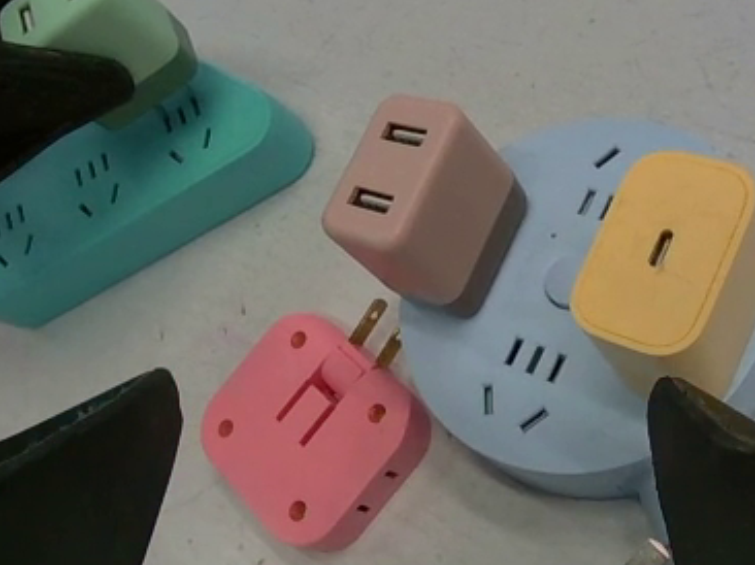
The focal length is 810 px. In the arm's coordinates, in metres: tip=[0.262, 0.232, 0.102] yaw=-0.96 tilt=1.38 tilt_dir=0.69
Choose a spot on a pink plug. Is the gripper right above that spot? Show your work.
Pink plug: pixel (312, 429)
Where the gripper would land: (518, 478)
Error right in the image ≈ -0.067 m
Error up in the image ≈ 0.024 m
Image right, in the arm's axes = (cos(yaw), sin(yaw)) = (cos(-0.96), sin(-0.96)) = (0.574, -0.819)
Image up, in the arm's axes = (-sin(yaw), cos(yaw)) = (0.819, 0.574)
Move = error right * image right + error up * image up = -0.067 * (0.574, -0.819) + 0.024 * (0.819, 0.574) = (-0.019, 0.069) m
Target = tip + move = (0.262, 0.232) + (-0.019, 0.069) = (0.243, 0.301) m
Length of the move = sqrt((-0.019)^2 + 0.069^2) = 0.072 m
Lined up (within 0.02 m)? 0.072 >= 0.02, so no
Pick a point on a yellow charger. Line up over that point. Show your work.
Yellow charger: pixel (671, 293)
Where the gripper would land: (518, 478)
Error right in the image ≈ 0.047 m
Error up in the image ≈ 0.018 m
Image right, in the arm's axes = (cos(yaw), sin(yaw)) = (cos(-0.96), sin(-0.96)) = (0.574, -0.819)
Image up, in the arm's axes = (-sin(yaw), cos(yaw)) = (0.819, 0.574)
Move = error right * image right + error up * image up = 0.047 * (0.574, -0.819) + 0.018 * (0.819, 0.574) = (0.042, -0.028) m
Target = tip + move = (0.262, 0.232) + (0.042, -0.028) = (0.304, 0.204) m
Length of the move = sqrt(0.042^2 + (-0.028)^2) = 0.050 m
Lined up before the move (within 0.02 m)? 0.050 >= 0.02, so no
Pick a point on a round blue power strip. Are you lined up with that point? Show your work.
Round blue power strip: pixel (514, 378)
Where the gripper would land: (518, 478)
Error right in the image ≈ 0.001 m
Error up in the image ≈ 0.025 m
Image right, in the arm's axes = (cos(yaw), sin(yaw)) = (cos(-0.96), sin(-0.96)) = (0.574, -0.819)
Image up, in the arm's axes = (-sin(yaw), cos(yaw)) = (0.819, 0.574)
Move = error right * image right + error up * image up = 0.001 * (0.574, -0.819) + 0.025 * (0.819, 0.574) = (0.021, 0.014) m
Target = tip + move = (0.262, 0.232) + (0.021, 0.014) = (0.283, 0.246) m
Length of the move = sqrt(0.021^2 + 0.014^2) = 0.025 m
Lined up (within 0.02 m)? 0.025 >= 0.02, so no
